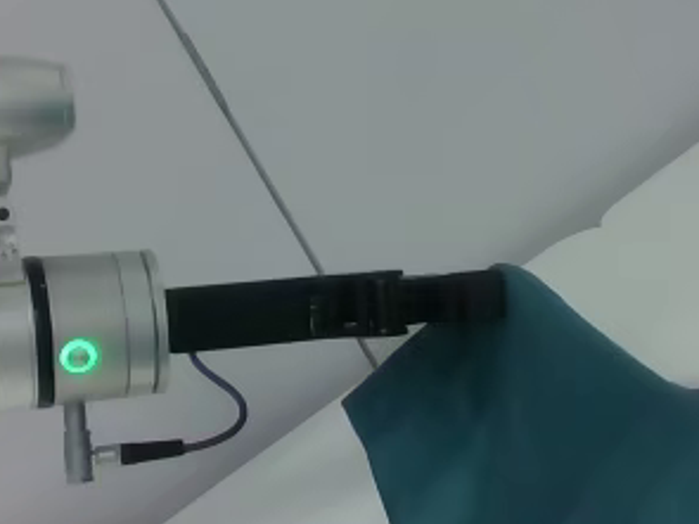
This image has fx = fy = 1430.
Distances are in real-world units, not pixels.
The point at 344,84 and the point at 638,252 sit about 21.6 centimeters from each other.
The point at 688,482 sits 53.7 centimeters from the camera.
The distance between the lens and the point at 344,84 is 90.3 centimeters.
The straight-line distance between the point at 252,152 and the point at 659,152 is 28.9 centimeters.
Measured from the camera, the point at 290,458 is 83.7 centimeters away.
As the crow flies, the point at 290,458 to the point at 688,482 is 34.2 centimeters.
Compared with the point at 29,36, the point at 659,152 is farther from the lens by 14.9 centimeters.
